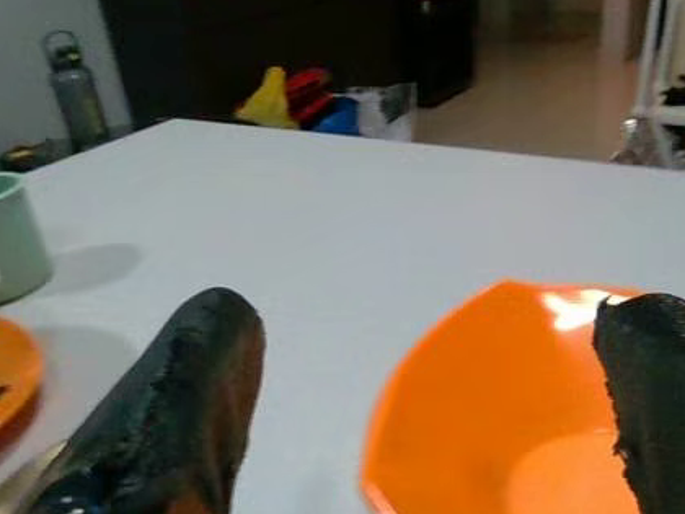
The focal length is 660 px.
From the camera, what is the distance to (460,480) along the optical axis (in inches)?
10.63

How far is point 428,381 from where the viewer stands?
282 millimetres

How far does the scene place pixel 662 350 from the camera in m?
0.078

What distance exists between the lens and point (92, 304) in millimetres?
495

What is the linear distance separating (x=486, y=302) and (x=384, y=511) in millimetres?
125

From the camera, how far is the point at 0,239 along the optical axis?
49.8cm

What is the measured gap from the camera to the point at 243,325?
0.307 ft

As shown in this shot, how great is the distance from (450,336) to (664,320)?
21.6 centimetres

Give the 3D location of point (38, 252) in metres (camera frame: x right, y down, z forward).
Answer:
(-0.237, -0.004, 0.534)

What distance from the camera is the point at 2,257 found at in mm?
500

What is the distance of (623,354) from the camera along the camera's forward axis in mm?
89

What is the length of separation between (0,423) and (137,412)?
1.110 ft

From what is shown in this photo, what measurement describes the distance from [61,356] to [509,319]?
288mm

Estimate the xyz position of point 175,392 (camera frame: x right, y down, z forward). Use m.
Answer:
(-0.018, 0.014, 0.072)

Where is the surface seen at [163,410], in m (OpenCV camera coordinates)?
(-0.018, 0.016, 0.069)

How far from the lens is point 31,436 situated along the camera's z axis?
36.2 cm
